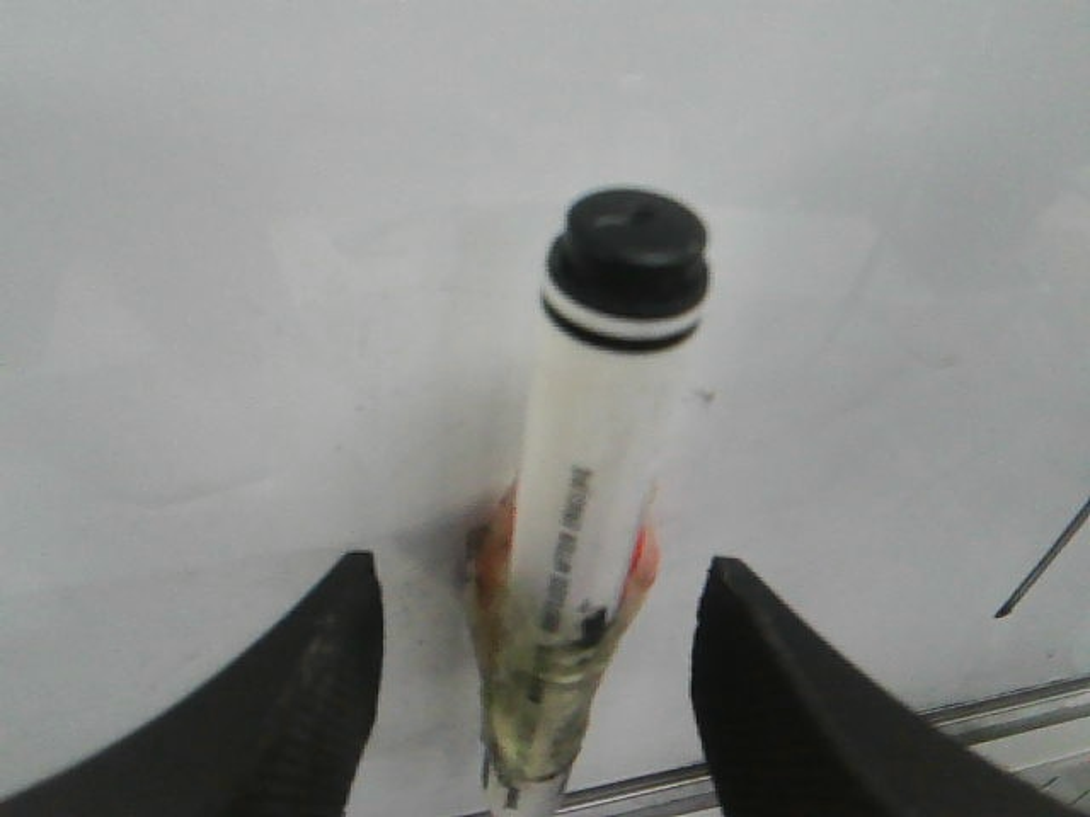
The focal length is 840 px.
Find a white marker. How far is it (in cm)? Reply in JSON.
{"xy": [625, 285], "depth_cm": 7.5}
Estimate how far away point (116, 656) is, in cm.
12.9
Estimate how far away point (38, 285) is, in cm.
8.5
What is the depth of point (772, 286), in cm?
11.0
